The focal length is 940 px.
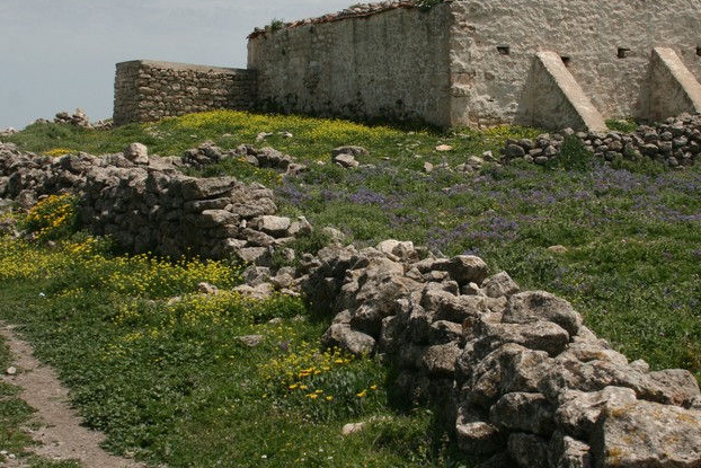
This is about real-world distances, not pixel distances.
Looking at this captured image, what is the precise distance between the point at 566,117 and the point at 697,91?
3889 millimetres

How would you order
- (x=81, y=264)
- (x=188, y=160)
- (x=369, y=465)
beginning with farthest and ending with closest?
(x=188, y=160), (x=81, y=264), (x=369, y=465)

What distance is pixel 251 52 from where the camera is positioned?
31.8 meters

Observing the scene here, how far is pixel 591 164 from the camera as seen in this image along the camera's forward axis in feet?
56.9

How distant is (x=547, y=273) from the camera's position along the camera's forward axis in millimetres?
10439

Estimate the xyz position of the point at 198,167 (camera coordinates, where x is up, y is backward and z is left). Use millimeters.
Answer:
(1335, -18754, 3037)

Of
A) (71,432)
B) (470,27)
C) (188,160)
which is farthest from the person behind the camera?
(470,27)

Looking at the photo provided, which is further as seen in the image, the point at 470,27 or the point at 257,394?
the point at 470,27

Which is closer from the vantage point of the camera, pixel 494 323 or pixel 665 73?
pixel 494 323

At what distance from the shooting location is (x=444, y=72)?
76.0 feet

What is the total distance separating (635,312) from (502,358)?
114 inches

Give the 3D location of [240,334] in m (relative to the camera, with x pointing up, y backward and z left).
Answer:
(-1.07, -10.09, 1.18)

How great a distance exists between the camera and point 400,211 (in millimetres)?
14418

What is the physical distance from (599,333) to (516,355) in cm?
229

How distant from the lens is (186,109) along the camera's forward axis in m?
30.2

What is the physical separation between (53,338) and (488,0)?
15574mm

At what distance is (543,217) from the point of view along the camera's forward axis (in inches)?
521

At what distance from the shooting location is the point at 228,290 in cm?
1169

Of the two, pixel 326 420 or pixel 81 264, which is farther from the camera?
pixel 81 264

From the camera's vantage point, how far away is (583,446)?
16.9 feet

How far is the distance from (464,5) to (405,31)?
202 cm

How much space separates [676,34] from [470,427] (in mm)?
21305

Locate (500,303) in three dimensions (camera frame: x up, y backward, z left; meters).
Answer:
(-0.58, -7.82, -1.26)
